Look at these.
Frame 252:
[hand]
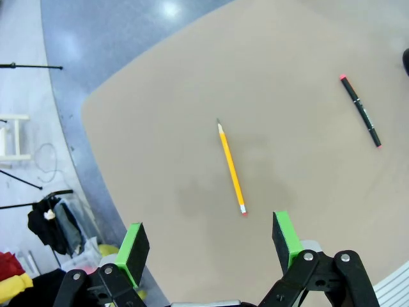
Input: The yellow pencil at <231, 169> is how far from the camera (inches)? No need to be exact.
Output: 14
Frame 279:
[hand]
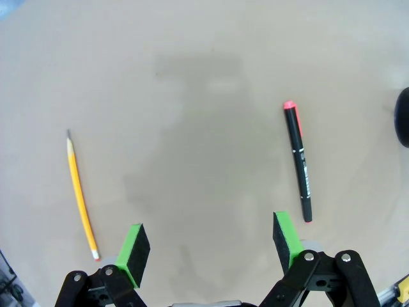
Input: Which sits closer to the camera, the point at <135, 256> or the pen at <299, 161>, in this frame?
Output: point at <135, 256>
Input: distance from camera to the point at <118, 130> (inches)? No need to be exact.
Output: 9
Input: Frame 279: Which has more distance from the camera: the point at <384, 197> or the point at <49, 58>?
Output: point at <384, 197>
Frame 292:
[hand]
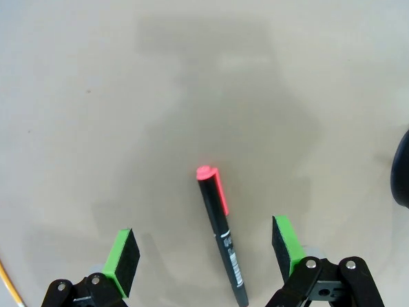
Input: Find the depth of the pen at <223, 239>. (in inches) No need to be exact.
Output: 6
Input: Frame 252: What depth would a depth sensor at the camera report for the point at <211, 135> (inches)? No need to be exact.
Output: 15
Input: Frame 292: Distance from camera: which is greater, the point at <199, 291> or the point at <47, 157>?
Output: point at <199, 291>
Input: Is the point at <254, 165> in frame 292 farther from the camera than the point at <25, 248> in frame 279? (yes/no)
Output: No.
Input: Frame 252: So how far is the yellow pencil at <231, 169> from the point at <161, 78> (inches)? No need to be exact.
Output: 8
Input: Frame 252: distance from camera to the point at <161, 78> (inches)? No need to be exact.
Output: 16
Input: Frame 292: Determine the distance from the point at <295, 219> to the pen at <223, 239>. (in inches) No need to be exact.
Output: 2
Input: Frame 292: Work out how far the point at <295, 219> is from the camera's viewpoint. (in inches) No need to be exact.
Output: 7
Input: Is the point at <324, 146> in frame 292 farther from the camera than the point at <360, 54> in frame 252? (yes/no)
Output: No.
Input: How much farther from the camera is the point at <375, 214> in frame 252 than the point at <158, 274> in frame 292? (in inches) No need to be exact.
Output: 5
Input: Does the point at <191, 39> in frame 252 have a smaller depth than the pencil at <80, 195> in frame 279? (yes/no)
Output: No.
